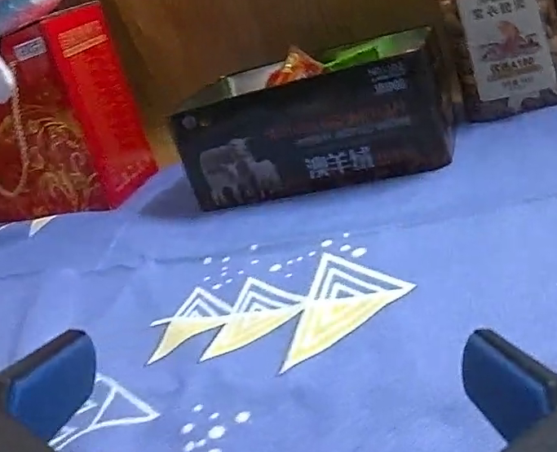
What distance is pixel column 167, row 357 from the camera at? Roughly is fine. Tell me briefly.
Looks like 31 centimetres.

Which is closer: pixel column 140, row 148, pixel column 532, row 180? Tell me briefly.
Pixel column 532, row 180 is closer to the camera.

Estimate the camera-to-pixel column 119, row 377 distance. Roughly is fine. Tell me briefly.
30 centimetres.

